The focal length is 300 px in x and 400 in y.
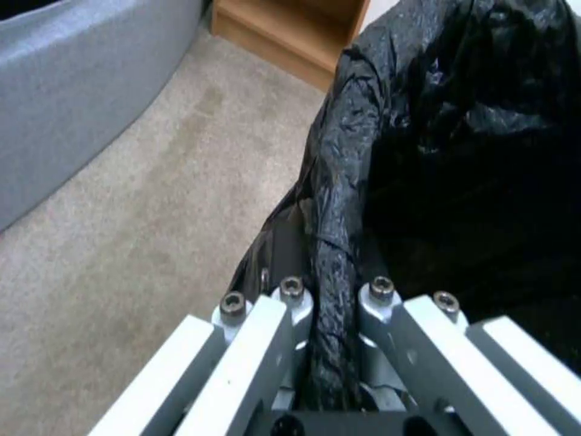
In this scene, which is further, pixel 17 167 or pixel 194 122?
pixel 194 122

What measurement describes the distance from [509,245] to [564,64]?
0.092 meters

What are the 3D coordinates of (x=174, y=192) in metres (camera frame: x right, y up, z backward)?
(-0.210, 0.034, -0.529)

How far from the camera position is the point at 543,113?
6.49 inches

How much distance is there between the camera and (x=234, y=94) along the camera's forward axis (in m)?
0.736

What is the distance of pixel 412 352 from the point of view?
0.262 feet

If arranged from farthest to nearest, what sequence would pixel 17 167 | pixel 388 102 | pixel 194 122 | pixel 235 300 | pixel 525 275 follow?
1. pixel 194 122
2. pixel 17 167
3. pixel 525 275
4. pixel 388 102
5. pixel 235 300

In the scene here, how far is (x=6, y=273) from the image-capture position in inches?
14.94

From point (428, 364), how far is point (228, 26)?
909 millimetres

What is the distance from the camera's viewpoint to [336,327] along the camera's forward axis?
92 millimetres

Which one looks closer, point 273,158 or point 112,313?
point 112,313

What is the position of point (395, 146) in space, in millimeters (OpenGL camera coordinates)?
(61, 31, -173)

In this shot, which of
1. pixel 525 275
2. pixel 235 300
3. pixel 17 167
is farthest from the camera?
pixel 17 167

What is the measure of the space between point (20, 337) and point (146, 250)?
16.1 cm

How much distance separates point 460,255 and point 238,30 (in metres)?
0.803

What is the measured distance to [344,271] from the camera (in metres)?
0.099

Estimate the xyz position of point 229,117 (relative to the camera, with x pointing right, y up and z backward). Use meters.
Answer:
(-0.144, 0.173, -0.683)

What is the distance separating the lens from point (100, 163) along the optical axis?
509mm

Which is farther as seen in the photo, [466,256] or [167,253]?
[167,253]

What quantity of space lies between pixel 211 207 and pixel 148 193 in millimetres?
107

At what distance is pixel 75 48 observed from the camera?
0.404 meters

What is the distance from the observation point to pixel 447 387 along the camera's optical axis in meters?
0.067

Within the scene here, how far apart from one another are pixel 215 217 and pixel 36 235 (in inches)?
10.04
